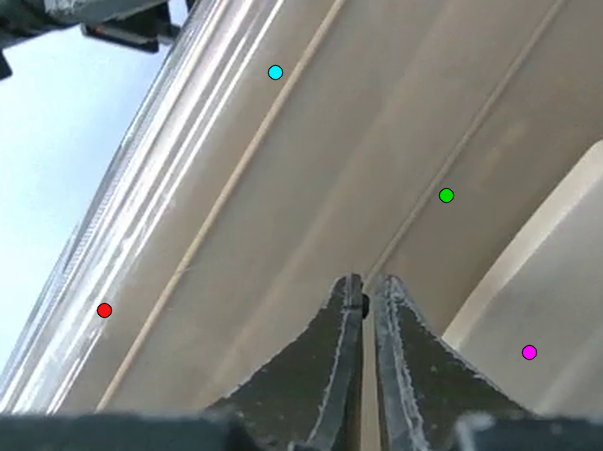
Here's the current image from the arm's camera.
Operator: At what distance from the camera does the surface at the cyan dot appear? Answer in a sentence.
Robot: The z-distance from the camera to the surface at the cyan dot is 0.151 m.
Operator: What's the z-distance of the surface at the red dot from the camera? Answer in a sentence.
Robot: The surface at the red dot appears at a camera distance of 0.169 m.
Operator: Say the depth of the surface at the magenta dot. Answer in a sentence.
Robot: The z-distance from the camera to the surface at the magenta dot is 0.153 m.
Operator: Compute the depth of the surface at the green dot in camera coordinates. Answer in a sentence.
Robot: The surface at the green dot sits 0.160 m from the camera.
